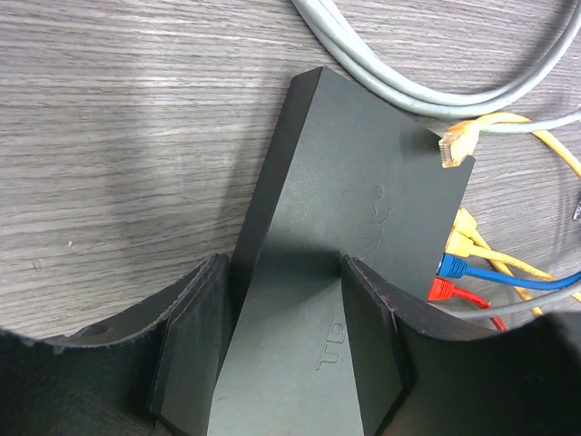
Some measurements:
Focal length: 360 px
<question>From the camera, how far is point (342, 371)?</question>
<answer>0.163 meters</answer>
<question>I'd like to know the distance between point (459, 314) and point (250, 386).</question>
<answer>0.152 meters</answer>
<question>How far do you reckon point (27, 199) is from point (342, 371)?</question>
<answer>0.142 meters</answer>
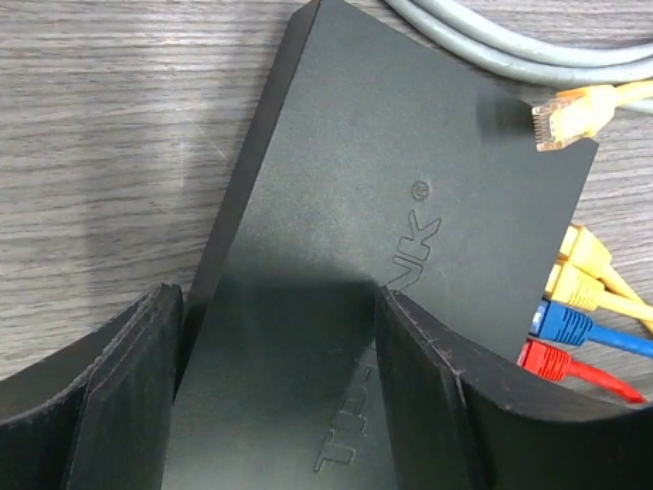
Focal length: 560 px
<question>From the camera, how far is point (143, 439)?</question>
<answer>0.108 meters</answer>
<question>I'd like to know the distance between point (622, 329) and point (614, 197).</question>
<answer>0.053 meters</answer>
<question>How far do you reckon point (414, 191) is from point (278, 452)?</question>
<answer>0.078 meters</answer>
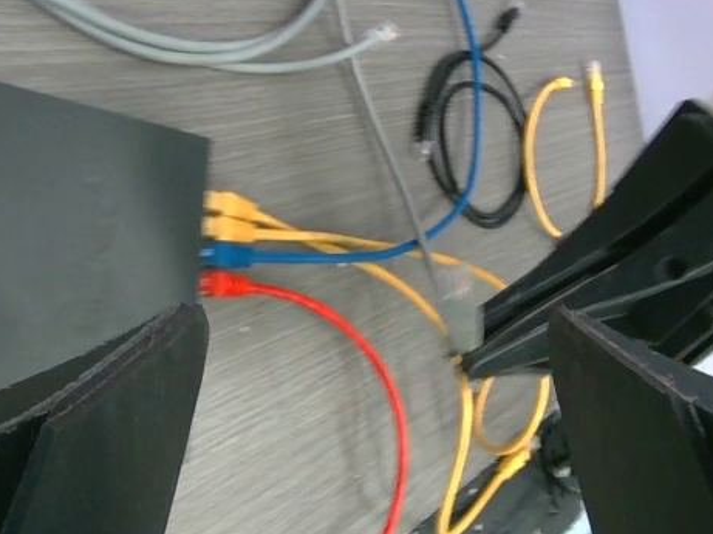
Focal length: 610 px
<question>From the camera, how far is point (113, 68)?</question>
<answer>0.301 meters</answer>
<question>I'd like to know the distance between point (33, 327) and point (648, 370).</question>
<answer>0.235 meters</answer>
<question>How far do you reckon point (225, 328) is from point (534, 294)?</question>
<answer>0.179 meters</answer>
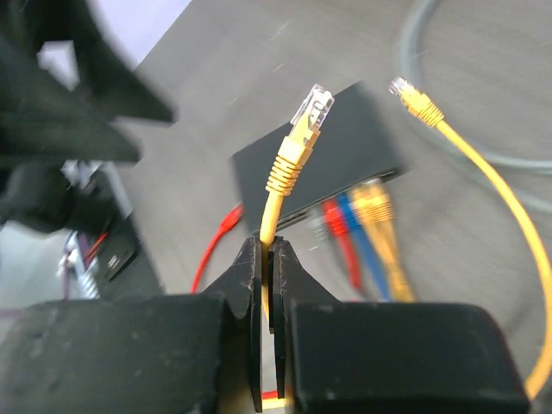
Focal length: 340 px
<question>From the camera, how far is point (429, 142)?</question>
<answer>0.298 meters</answer>
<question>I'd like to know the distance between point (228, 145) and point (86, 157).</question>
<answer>0.239 meters</answer>
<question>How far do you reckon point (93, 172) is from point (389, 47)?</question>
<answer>0.480 meters</answer>
